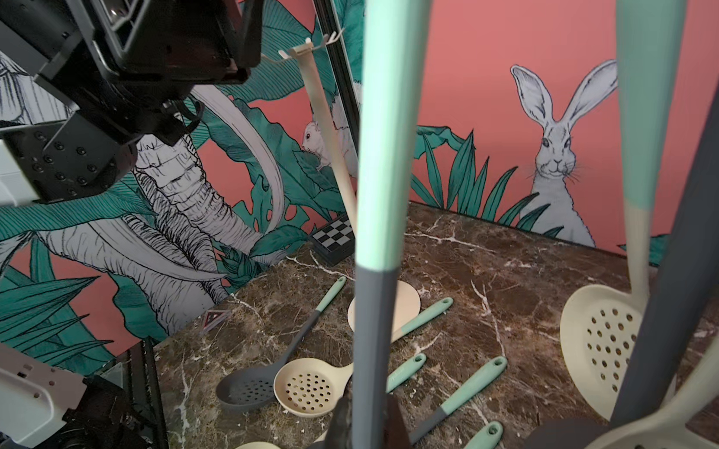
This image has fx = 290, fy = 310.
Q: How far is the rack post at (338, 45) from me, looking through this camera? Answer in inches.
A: 31.4 inches
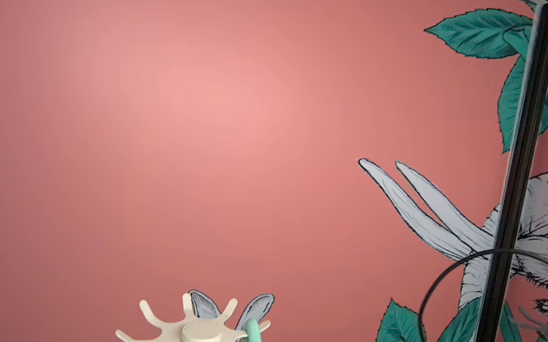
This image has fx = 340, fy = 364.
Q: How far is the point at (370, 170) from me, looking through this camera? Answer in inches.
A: 28.1 inches
